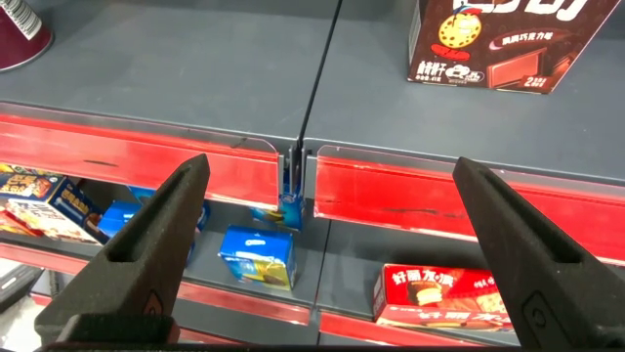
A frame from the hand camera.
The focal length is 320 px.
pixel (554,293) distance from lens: 3 in.
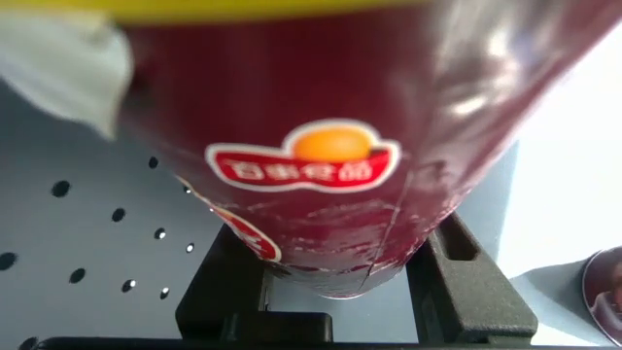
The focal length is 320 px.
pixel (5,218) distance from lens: 4 in.
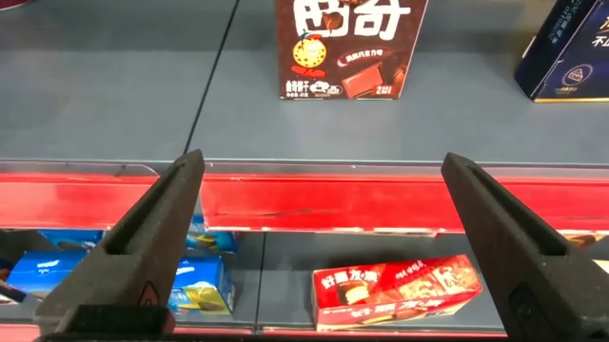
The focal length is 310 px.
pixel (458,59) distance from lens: 11 in.
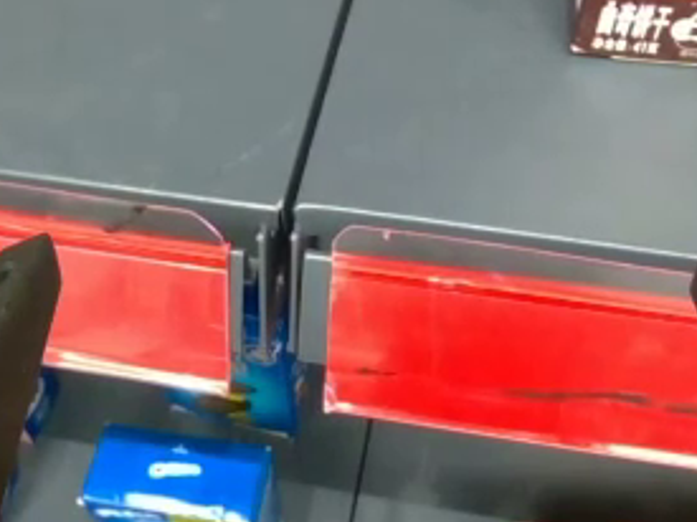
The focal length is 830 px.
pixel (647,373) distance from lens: 7 in.
